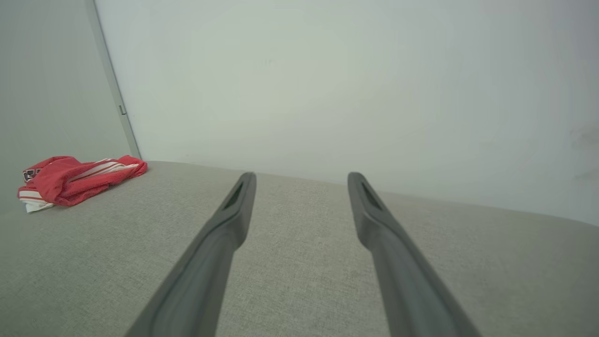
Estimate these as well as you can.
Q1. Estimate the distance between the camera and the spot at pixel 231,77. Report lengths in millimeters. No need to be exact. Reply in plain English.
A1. The spot at pixel 231,77 lies at roughly 682 millimetres from the camera.

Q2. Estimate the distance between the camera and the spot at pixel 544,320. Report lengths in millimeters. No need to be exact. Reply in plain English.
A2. The spot at pixel 544,320 lies at roughly 205 millimetres from the camera.

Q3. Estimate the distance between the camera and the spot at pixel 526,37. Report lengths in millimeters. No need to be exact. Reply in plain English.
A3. The spot at pixel 526,37 lies at roughly 424 millimetres from the camera.

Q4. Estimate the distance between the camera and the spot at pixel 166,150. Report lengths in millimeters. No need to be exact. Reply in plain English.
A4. The spot at pixel 166,150 lies at roughly 906 millimetres from the camera.

